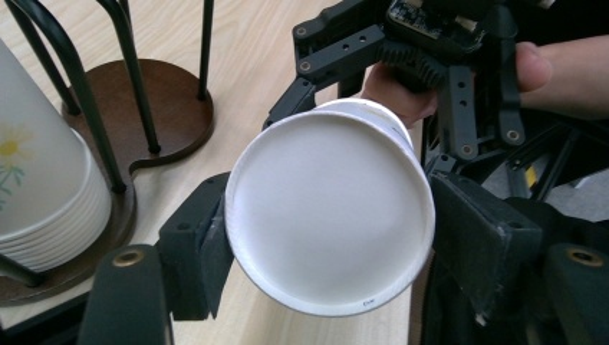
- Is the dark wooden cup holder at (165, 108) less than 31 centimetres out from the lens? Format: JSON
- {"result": true}
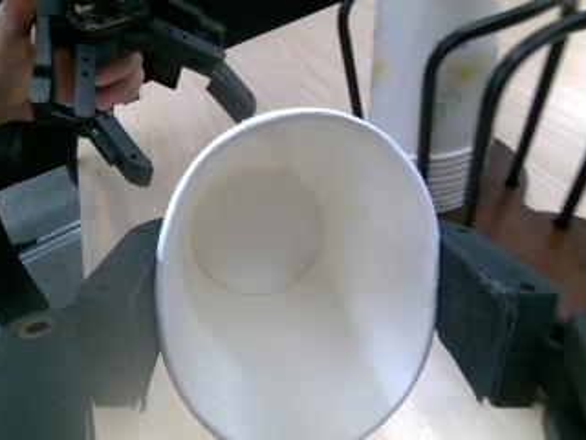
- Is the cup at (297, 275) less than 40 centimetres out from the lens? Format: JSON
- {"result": true}
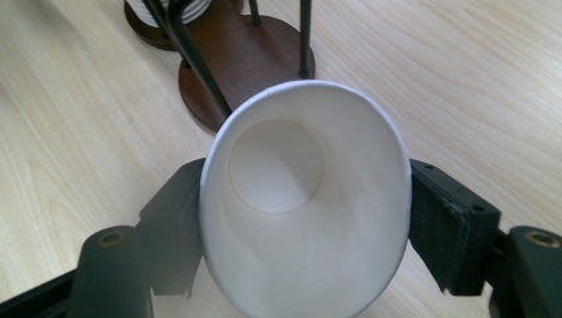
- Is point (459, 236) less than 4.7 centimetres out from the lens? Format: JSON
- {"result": false}
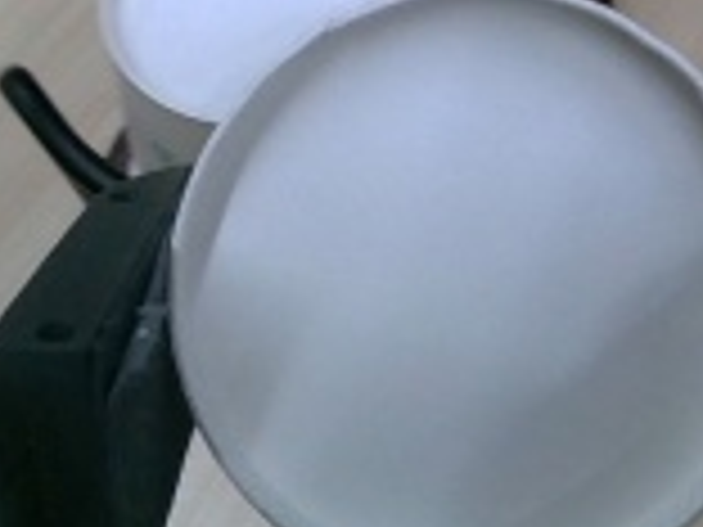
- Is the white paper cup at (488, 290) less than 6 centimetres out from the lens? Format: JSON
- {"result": false}
